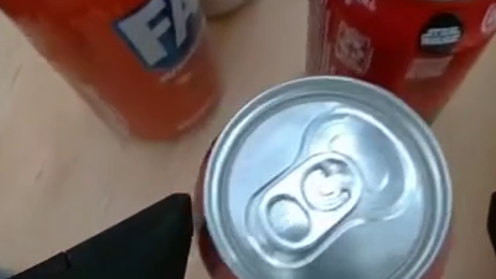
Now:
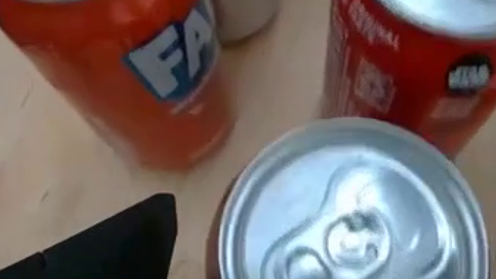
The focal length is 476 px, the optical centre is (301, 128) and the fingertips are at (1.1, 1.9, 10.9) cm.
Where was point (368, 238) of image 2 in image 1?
[341, 183]
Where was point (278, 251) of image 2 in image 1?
[259, 199]
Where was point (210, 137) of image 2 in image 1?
[198, 108]
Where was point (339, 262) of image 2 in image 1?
[316, 205]
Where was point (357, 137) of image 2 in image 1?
[331, 92]
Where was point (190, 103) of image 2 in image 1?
[178, 72]
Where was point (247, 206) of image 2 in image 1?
[229, 158]
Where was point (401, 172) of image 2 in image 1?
[371, 122]
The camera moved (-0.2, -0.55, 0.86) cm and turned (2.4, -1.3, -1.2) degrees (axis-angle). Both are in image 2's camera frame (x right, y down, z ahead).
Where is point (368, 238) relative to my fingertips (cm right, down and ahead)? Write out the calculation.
In image 1: (341, 183)
Lens distortion: small
Corrected for the turn = (341, 183) rotated by (-2.4, 1.3, 1.2) degrees = (351, 204)
Disparity in y = 204 - 238 = -34 px
Pixels from centre = 204 - 128 = 76 px
Depth = (focal length * move down - pixels from centre * move ahead) / disparity = (476 * (-0.55) - 76 * 0.86) / (-34) = (-261.8 - 65.36) / (-34) = -327.16 / (-34) = 9.6 cm
Right of the camera = (x - centre x) * depth / focal length = (368 - 301) * 9.6 / 476 = 1.4 cm
Down from the camera = (y - centre y) * depth / focal length = (238 - 128) * 9.6 / 476 = 2.2 cm
From the fingertips = (right, down, depth) - fingertips = (1.4, 2.2, 9.6) - (1.1, 1.9, 10.9) = (0.3, 0.3, -1.3) cm
Is that point where the fingertips would close? yes
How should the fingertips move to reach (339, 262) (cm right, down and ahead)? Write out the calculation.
In image 1: (316, 205)
Lens distortion: small
Corrected for the turn = (316, 205) rotated by (-2.4, 1.3, 1.2) degrees = (325, 226)
Disparity in y = 226 - 262 = -36 px
Pixels from centre = 226 - 128 = 98 px
Depth = (focal length * move down - pixels from centre * move ahead) / disparity = (476 * (-0.55) - 98 * 0.86) / (-36) = (-261.8 - 84.28) / (-36) = -346.08 / (-36) = 9.6 cm
Right of the camera = (x - centre x) * depth / focal length = (339 - 301) * 9.6 / 476 = 0.8 cm
Down from the camera = (y - centre y) * depth / focal length = (262 - 128) * 9.6 / 476 = 2.7 cm
From the fingertips = (right, down, depth) - fingertips = (0.8, 2.7, 9.6) - (1.1, 1.9, 10.9) = (-0.3, 0.8, -1.3) cm
Is that point where the fingertips would close? yes
